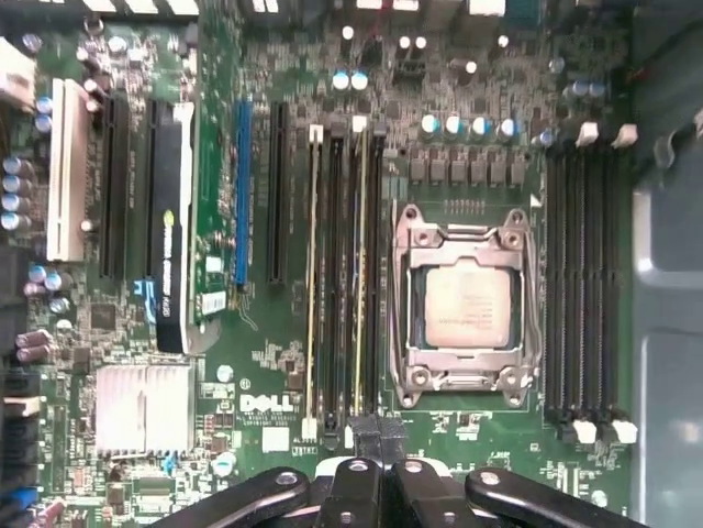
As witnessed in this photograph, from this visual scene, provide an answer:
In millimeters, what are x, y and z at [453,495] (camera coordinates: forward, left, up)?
(101, -24, -52)

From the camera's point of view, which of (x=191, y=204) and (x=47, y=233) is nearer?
(x=191, y=204)

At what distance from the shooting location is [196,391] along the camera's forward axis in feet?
0.717

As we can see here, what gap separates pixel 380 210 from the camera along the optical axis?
0.724 ft

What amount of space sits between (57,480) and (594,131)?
317mm

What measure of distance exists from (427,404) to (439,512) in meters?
0.135

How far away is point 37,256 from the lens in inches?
8.32

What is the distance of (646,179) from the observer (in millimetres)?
226

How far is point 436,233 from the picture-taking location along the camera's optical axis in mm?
223

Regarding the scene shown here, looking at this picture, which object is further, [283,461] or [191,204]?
[283,461]

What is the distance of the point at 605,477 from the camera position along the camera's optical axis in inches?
8.94

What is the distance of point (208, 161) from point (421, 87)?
0.124 metres

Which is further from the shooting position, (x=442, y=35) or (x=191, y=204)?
(x=442, y=35)

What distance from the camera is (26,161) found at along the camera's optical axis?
21.4cm

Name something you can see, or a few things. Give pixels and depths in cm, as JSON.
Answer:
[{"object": "motherboard", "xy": [276, 380], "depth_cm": 22.1}, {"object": "CPU socket", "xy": [467, 303], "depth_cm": 21.9}]

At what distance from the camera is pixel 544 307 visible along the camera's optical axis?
0.228m

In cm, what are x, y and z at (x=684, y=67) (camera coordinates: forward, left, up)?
(19.8, -15.4, 9.3)

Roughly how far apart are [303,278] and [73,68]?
15.9 cm
